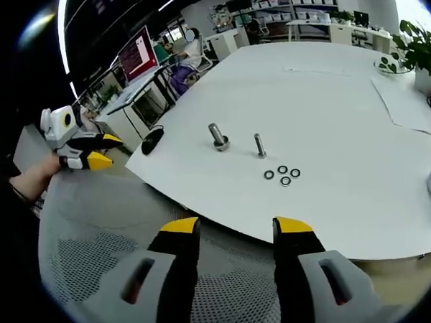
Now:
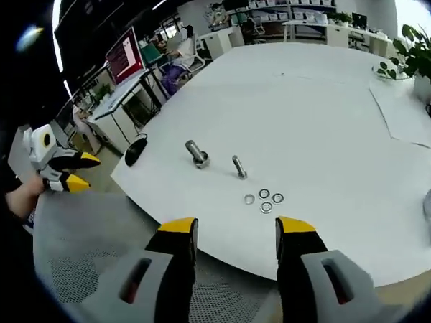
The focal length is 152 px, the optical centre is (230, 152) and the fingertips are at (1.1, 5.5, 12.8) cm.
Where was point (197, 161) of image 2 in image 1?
[217, 144]
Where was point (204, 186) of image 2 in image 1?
[223, 167]
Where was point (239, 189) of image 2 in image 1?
[259, 167]
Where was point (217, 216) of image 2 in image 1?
[237, 193]
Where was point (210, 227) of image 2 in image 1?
[230, 203]
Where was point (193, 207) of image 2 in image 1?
[214, 186]
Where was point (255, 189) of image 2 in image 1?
[274, 166]
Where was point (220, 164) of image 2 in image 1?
[239, 145]
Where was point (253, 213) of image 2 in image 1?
[272, 187]
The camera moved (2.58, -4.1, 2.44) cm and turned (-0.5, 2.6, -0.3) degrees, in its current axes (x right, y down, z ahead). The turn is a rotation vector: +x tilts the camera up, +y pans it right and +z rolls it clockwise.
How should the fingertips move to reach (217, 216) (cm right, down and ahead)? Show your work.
In image 1: (237, 193)
Lens distortion: too large to triangulate
Depth ≈ 24.8 cm
Right of the camera ≈ -2.2 cm
Down from the camera ≈ 11.1 cm
From the fingertips = (right, down, depth) - fingertips = (-2.2, 11.1, 24.8) - (1.1, 5.5, 12.8) = (-3.3, 5.6, 12.0) cm
Between the fingers? no
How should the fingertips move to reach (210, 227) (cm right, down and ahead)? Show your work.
In image 1: (230, 203)
Lens distortion: too large to triangulate
Depth ≈ 23.8 cm
Right of the camera ≈ -3.5 cm
Down from the camera ≈ 13.0 cm
From the fingertips = (right, down, depth) - fingertips = (-3.5, 13.0, 23.8) - (1.1, 5.5, 12.8) = (-4.6, 7.5, 11.0) cm
Between the fingers? no
